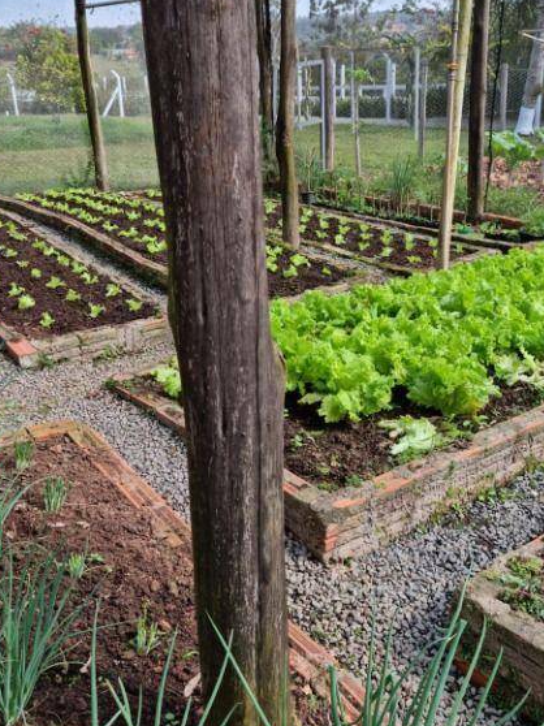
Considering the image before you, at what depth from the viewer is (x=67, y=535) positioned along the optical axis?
7.72 ft

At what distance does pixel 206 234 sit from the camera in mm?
1144

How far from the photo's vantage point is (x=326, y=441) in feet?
10.3

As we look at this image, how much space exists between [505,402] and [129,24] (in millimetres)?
8294

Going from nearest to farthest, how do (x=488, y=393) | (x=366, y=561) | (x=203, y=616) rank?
(x=203, y=616)
(x=366, y=561)
(x=488, y=393)

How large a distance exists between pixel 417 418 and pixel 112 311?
2524 mm

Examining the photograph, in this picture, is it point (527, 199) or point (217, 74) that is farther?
point (527, 199)

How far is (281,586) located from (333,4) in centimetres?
1595

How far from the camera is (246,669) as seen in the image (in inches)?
56.0

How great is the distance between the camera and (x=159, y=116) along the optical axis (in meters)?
1.11

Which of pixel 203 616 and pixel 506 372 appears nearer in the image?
pixel 203 616

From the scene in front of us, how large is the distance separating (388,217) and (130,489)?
225 inches

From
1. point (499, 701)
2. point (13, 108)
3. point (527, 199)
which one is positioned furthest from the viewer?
point (13, 108)

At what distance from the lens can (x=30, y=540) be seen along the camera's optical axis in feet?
6.96

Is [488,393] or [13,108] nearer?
[488,393]

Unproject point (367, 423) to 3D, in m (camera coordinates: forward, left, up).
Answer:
(3.30, -0.45, -0.28)

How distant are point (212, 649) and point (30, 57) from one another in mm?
9629

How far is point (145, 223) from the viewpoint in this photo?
23.9 ft

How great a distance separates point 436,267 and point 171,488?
3091 mm

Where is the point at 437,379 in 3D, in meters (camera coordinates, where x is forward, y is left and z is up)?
(3.26, -0.78, -0.07)

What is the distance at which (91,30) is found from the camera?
914 centimetres

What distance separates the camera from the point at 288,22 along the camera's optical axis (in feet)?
18.9

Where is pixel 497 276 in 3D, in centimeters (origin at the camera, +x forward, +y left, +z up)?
(464, -153, 59)
